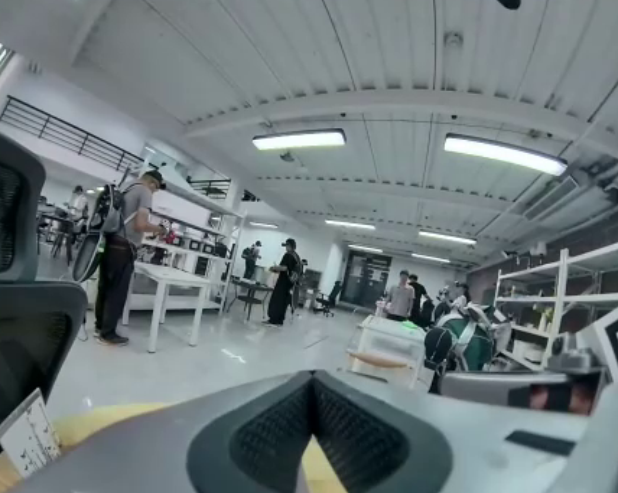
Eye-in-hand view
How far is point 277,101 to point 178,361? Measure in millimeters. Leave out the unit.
2929
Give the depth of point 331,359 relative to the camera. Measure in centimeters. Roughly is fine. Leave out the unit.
261
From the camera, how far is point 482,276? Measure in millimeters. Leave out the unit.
4043
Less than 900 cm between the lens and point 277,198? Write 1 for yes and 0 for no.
1
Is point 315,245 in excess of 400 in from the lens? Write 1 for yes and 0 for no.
0
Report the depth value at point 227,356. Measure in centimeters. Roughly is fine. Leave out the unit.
203
